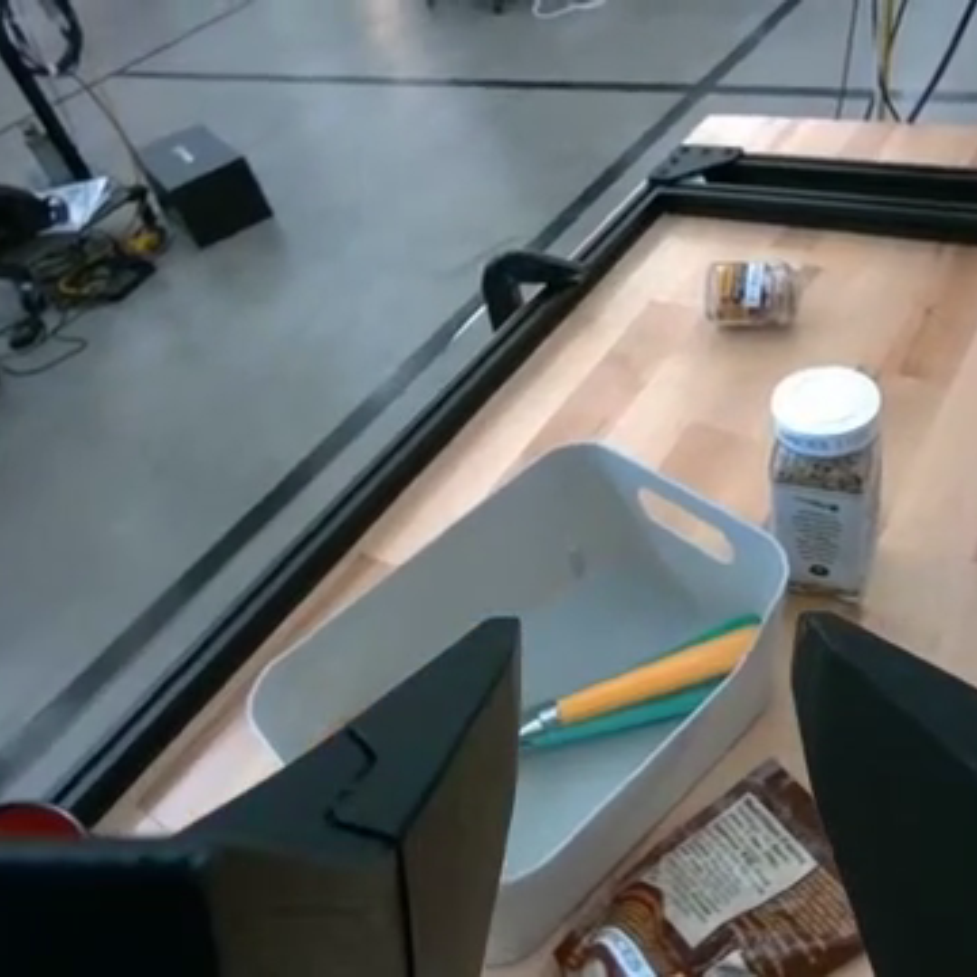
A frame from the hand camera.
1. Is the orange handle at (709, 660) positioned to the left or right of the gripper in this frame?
Pretty sure it's right.
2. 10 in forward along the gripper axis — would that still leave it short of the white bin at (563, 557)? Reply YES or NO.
YES
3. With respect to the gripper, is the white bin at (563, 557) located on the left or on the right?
Left, as far as I can tell.
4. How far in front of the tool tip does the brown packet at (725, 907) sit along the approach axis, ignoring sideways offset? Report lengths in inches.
6.1 in along the approach axis.
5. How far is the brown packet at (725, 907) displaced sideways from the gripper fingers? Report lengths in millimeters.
Something like 43 mm to the right.
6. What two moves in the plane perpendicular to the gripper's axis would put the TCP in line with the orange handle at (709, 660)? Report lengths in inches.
It's 1.7 in to the right and 5.4 in down in the gripper's frame.
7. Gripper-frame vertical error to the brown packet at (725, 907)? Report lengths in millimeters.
The up/down offset of the brown packet at (725, 907) from the tool axis, in gripper coordinates, is 197 mm down.
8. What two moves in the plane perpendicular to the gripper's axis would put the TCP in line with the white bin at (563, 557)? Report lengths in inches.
To line the gripper up with the white bin at (563, 557) in its own frame, it should move 0.8 in to the left and 5.0 in down.
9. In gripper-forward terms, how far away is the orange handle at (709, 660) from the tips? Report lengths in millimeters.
I'd say 230 mm.
